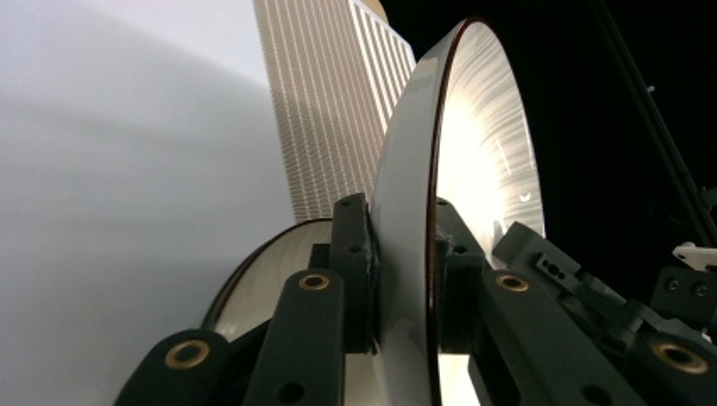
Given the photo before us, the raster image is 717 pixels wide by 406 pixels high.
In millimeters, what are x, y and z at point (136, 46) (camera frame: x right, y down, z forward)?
(-110, -77, 180)

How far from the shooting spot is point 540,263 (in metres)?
0.190

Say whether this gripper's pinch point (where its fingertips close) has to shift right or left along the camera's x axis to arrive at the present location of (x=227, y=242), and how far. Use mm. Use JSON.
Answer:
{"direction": "left", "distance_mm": 76}

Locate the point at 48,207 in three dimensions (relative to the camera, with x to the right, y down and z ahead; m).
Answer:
(-0.111, 0.001, 0.130)

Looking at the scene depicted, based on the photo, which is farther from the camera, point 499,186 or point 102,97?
point 499,186

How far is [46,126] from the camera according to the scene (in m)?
0.138

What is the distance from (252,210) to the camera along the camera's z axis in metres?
0.205

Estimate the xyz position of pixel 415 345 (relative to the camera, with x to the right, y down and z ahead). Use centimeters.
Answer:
(1.1, 2.8, 7.3)

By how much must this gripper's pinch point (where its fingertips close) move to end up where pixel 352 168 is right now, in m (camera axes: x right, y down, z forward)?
(-0.015, -0.036, 0.191)

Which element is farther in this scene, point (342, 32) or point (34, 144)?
point (342, 32)

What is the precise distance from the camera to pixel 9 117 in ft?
0.427

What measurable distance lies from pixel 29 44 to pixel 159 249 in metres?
0.094

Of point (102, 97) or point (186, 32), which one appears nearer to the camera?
point (102, 97)

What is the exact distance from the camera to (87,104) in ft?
0.499

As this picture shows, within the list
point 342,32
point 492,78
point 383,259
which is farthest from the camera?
point 342,32

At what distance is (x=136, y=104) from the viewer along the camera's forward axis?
170 millimetres

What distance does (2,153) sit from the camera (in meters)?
0.125

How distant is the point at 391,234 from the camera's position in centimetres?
8.4

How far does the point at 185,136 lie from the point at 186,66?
4.4cm

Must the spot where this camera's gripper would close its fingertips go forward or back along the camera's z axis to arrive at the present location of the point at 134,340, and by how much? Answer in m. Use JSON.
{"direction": "forward", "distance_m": 0.025}

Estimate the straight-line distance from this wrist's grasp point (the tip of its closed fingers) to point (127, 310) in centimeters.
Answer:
10.7

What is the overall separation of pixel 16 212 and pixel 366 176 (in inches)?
9.07

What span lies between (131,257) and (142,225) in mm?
15

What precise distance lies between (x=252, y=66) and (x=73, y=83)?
0.114m

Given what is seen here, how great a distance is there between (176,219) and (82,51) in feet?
0.271

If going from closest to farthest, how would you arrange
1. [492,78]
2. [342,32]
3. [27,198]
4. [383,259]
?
[383,259] → [27,198] → [492,78] → [342,32]

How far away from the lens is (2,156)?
0.125 metres
